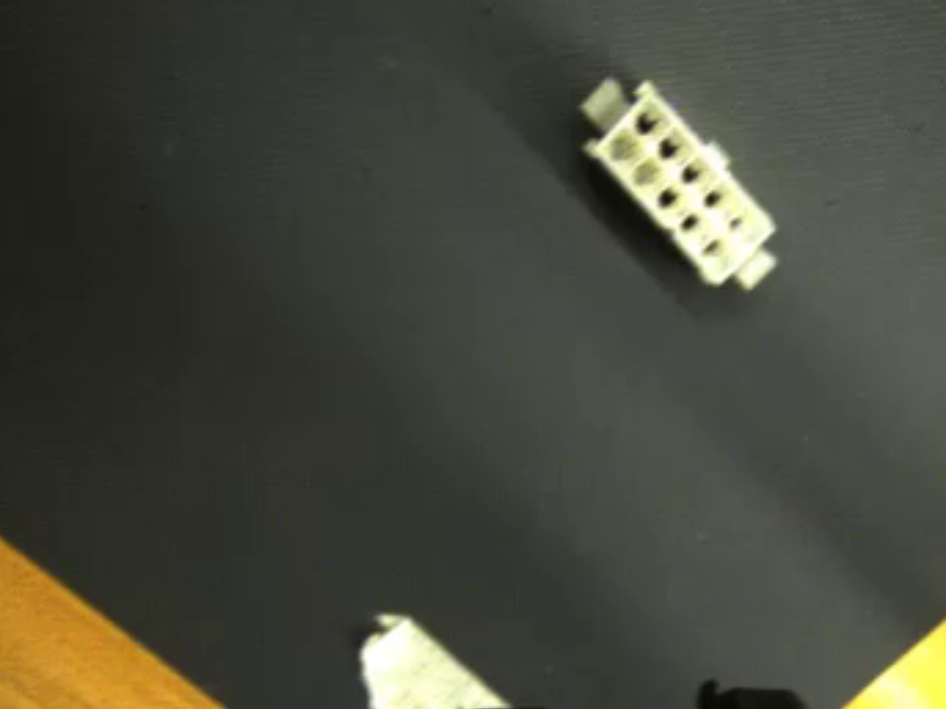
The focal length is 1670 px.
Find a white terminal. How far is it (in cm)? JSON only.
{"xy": [671, 169], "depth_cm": 22.1}
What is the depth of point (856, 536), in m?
0.248
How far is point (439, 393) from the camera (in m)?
0.236
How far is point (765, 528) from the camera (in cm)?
24.7
